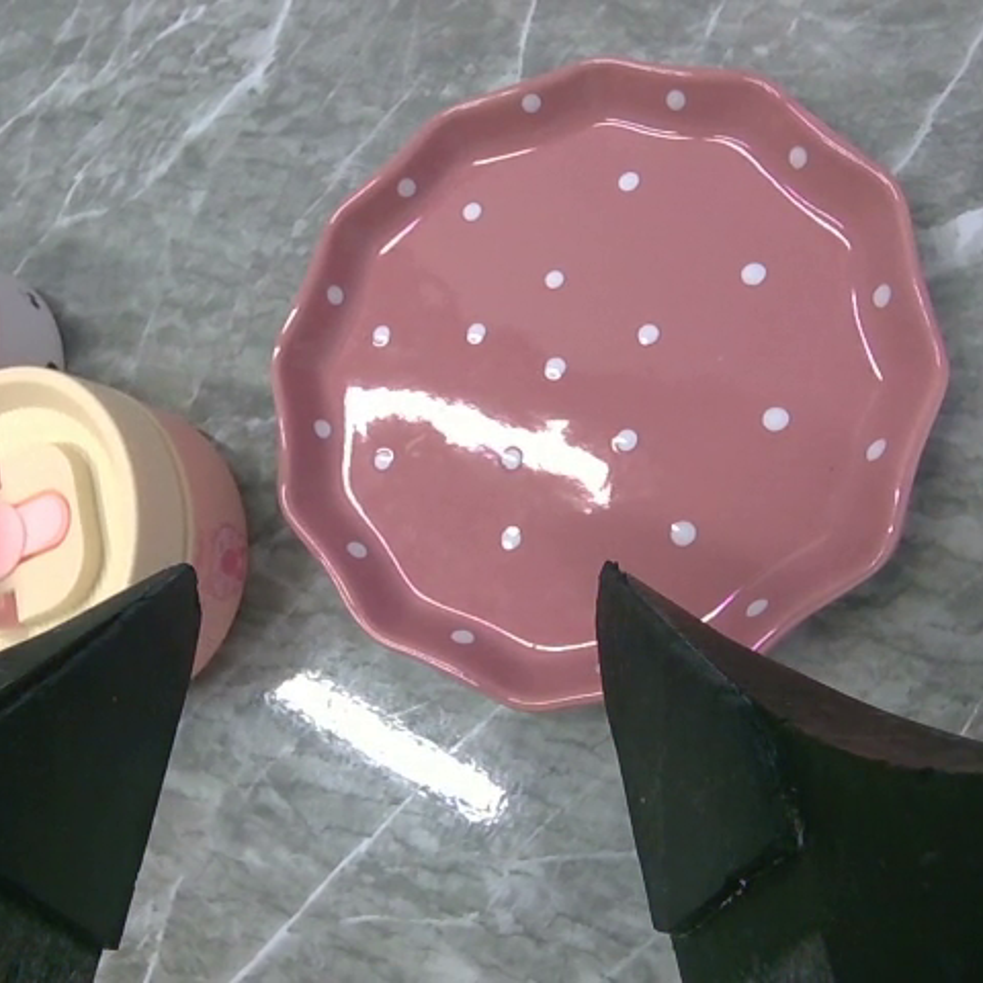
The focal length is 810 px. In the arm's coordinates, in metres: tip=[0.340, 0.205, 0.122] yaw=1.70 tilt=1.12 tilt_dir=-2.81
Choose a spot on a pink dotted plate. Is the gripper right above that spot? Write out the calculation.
Pink dotted plate: at (617, 322)
Spot straight below the gripper: (539, 613)
Gap right in the image ≈ 0.027 m
Gap up in the image ≈ 0.087 m
Image right, in the arm's axes = (cos(yaw), sin(yaw)) = (cos(1.70), sin(1.70)) = (-0.129, 0.992)
Image up, in the arm's axes = (-sin(yaw), cos(yaw)) = (-0.992, -0.129)
Move = gap right * image right + gap up * image up = 0.027 * (-0.129, 0.992) + 0.087 * (-0.992, -0.129) = (-0.090, 0.016) m
Target = tip + move = (0.340, 0.205) + (-0.090, 0.016) = (0.250, 0.221) m
Distance to move = sqrt((-0.090)^2 + 0.016^2) = 0.091 m
Lined up (within 0.02 m)? 0.091 >= 0.02, so no
